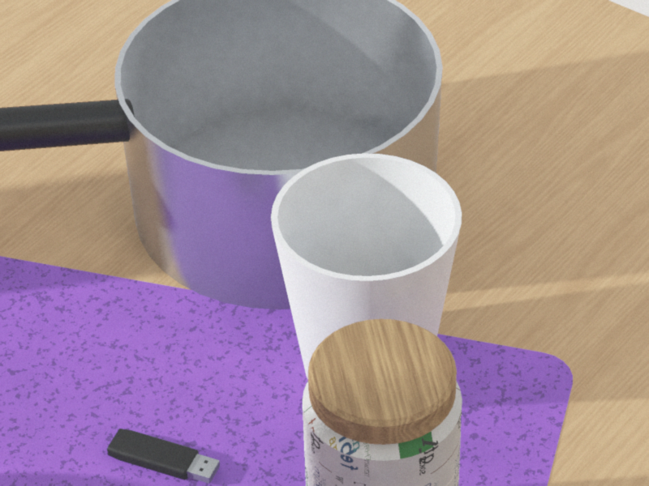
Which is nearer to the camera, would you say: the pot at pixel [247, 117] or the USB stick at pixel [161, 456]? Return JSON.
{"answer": "USB stick"}

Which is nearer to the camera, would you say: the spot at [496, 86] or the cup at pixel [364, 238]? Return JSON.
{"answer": "cup at pixel [364, 238]"}

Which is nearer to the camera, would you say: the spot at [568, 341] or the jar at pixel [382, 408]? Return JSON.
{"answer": "jar at pixel [382, 408]"}

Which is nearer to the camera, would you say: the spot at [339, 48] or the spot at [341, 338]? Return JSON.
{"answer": "spot at [341, 338]"}

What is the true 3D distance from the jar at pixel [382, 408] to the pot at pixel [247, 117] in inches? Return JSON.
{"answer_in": 14.4}

